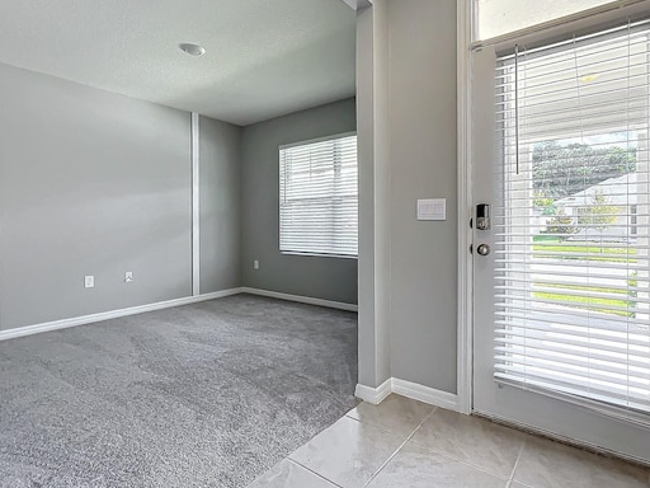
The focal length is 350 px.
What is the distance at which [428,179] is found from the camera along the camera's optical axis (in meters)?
1.99

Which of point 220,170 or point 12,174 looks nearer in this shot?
point 12,174

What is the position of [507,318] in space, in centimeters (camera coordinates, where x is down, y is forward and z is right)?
(37, 180, 92)

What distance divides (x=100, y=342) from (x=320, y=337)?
6.43 feet

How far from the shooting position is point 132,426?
1.90 meters

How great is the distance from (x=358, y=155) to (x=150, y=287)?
351 cm

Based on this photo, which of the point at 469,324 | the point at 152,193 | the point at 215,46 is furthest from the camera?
the point at 152,193

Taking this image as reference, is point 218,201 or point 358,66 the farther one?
point 218,201

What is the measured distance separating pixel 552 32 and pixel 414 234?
1.19m

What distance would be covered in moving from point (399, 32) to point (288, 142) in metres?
2.93

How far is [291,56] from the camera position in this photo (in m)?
3.08

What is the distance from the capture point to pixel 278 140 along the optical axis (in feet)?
16.2

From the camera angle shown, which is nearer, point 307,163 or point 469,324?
point 469,324

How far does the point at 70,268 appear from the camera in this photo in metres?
3.81

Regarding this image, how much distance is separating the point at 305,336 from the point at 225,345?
71 cm

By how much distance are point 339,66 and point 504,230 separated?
236 centimetres

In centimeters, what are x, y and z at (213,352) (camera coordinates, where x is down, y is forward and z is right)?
(88, 296, -90)

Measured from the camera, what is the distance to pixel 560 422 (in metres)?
1.69

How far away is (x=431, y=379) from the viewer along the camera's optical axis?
2073mm

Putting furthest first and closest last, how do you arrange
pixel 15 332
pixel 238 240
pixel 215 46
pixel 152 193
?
1. pixel 238 240
2. pixel 152 193
3. pixel 15 332
4. pixel 215 46

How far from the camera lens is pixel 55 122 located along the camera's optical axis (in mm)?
3601

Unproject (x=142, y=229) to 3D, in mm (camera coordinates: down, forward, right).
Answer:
(-192, 4372, -2232)

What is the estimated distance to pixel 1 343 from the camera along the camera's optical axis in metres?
3.25
